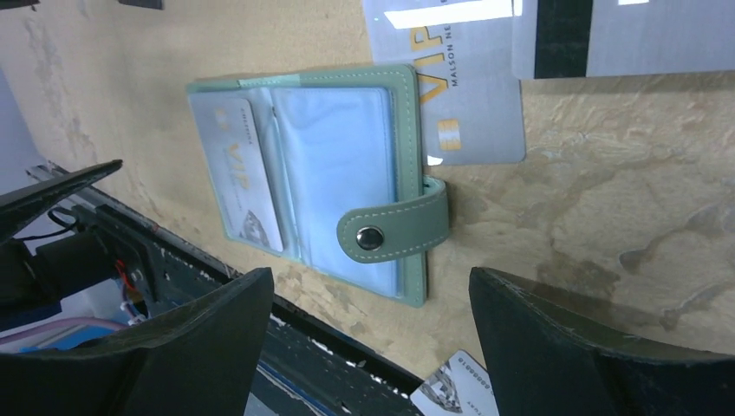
Judging by the image, how wide do you think the card holder at (360, 211) is?
[A] 8 inches
[B] 1 inch
[C] 4 inches
[D] 2 inches
C
Which one's nearer, the white credit card at (223, 112) or the card holder at (360, 211)?
[A] the card holder
[B] the white credit card
A
Distance between the white credit card at (223, 112) and the card holder at (360, 211) please
[A] 4 inches
[B] 2 inches
A
